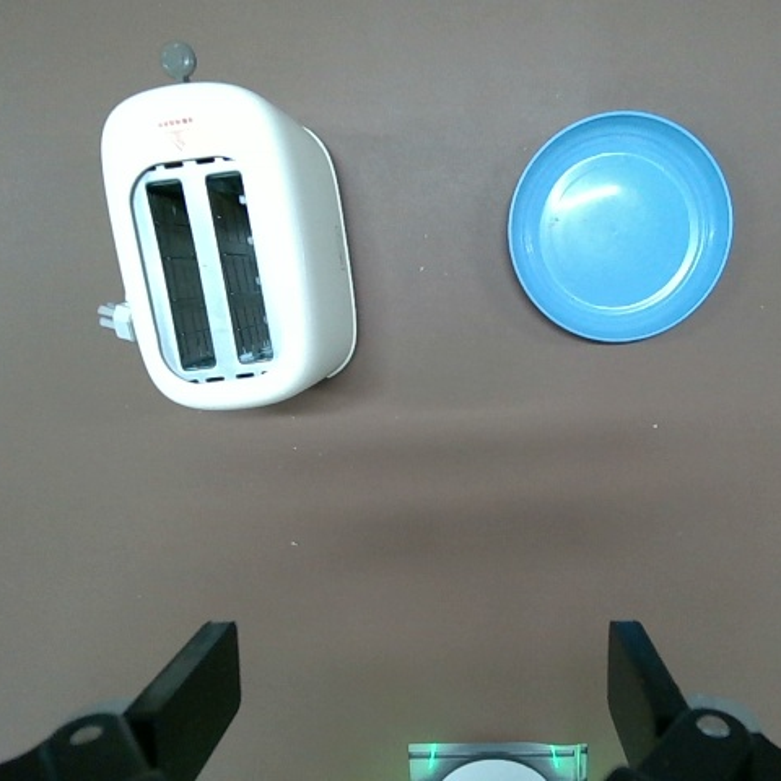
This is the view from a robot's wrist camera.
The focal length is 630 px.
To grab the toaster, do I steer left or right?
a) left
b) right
a
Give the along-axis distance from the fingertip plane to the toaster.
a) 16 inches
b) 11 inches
b
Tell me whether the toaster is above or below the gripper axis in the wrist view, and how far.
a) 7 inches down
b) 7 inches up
b
